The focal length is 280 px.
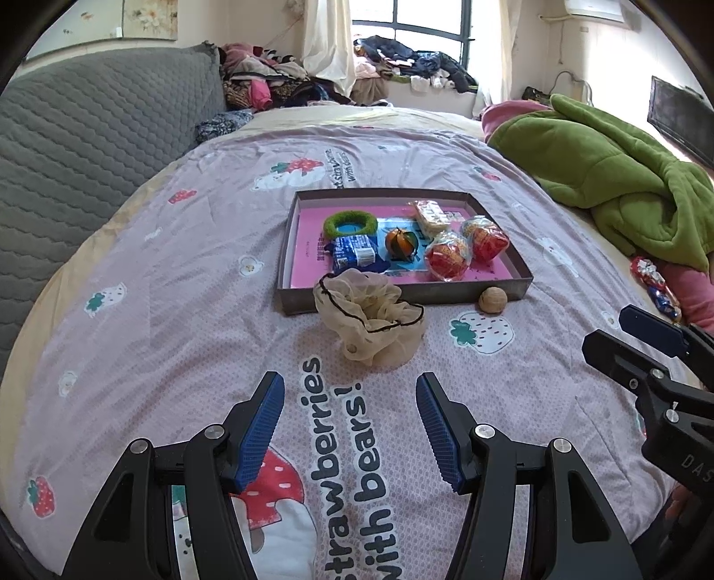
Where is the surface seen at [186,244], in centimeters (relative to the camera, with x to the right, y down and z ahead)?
(-25.4, -9.4, 35.9)

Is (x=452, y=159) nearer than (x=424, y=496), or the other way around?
(x=424, y=496)

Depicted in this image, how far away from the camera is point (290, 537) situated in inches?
5.45

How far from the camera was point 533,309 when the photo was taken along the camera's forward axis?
0.949ft

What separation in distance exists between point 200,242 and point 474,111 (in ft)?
10.01

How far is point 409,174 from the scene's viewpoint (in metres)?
0.53

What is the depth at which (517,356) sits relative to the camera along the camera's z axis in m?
0.24

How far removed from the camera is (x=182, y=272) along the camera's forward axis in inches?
12.43

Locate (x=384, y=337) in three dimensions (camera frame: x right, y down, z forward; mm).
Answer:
(25, 24, 215)

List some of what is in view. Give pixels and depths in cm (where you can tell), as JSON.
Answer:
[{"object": "beige scrunchie", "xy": [373, 319]}, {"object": "pink floor", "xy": [308, 250], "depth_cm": 35.3}, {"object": "walnut", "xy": [492, 300], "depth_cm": 27.0}, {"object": "blue packet", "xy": [354, 254], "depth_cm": 30.8}, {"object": "green blanket", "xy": [625, 179]}, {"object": "green ring", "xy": [350, 222]}]

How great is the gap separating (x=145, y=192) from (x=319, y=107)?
117.2 cm

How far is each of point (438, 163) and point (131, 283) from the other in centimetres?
66.6

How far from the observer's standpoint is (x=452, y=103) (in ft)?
6.98

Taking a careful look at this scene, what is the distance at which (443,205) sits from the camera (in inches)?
17.17

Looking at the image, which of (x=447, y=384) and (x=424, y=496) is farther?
(x=447, y=384)

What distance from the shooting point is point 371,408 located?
21.2 centimetres

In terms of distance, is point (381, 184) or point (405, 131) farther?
point (405, 131)

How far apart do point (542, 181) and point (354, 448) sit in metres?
0.76
